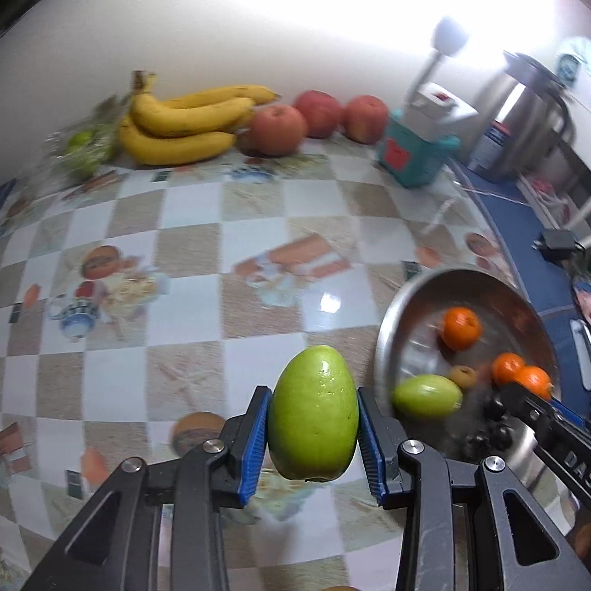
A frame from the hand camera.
> Would a student be correct in claiming the camera is closer to the green oval fruit at (313, 417) than to the orange at (459, 333)?
yes
> Pushing the orange at (459, 333) in a straight line until it touches the green oval fruit at (313, 417): which way does the orange at (459, 333) travel in the camera's view, left or right?
left
> To separate the green oval fruit at (313, 417) from the orange at (459, 333) by inserting the gripper between them, on which side of the orange at (459, 333) does it enter in the image, right or left?
left
> Suppose the image is mirrored so that its top and bottom trade places. Is the teal box at (412, 158) then on the left or right side?
right
> Would the part of the steel bowl at (409, 348) be in the half of this photo touching the neighbouring image if the neighbour went on the left?
no
